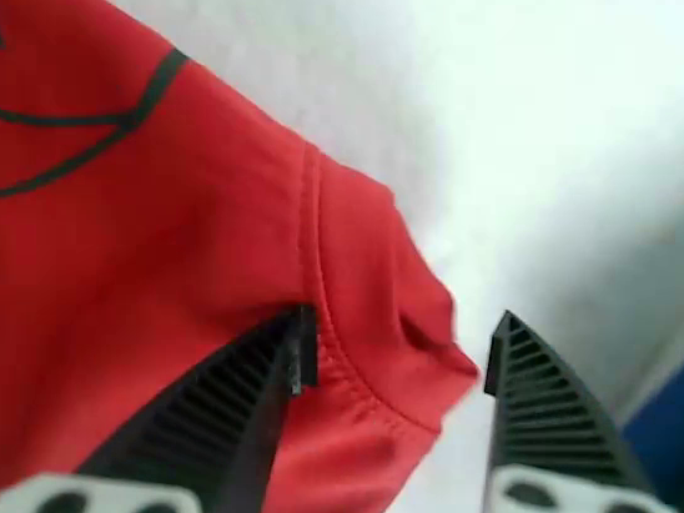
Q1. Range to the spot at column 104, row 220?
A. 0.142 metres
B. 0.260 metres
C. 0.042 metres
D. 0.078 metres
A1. A.

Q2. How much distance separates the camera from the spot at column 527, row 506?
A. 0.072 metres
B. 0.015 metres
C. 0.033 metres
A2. A.

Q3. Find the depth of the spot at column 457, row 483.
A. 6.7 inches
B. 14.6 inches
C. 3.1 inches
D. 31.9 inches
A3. A.

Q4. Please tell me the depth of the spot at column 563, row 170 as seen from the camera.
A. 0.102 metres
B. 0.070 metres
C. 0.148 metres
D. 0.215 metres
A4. C.

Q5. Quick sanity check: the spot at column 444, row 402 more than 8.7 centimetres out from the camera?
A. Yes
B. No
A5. A.

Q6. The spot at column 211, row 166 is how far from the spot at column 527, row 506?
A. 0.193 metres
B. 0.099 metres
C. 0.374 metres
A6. B.

